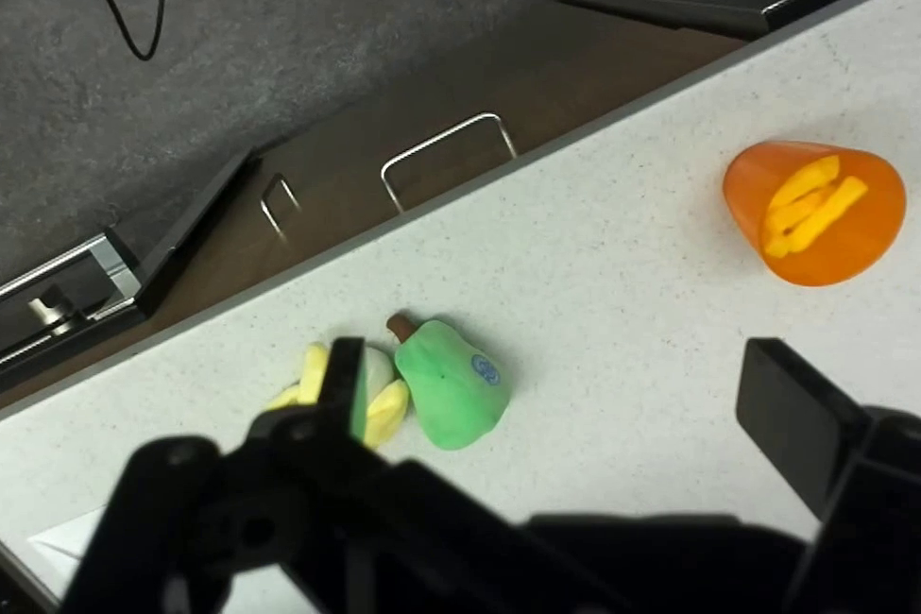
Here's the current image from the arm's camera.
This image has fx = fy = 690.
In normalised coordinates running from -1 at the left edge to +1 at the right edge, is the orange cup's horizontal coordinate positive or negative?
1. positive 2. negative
1
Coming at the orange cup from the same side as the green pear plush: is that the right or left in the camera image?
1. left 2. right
1
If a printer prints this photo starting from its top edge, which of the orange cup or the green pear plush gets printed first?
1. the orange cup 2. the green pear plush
1
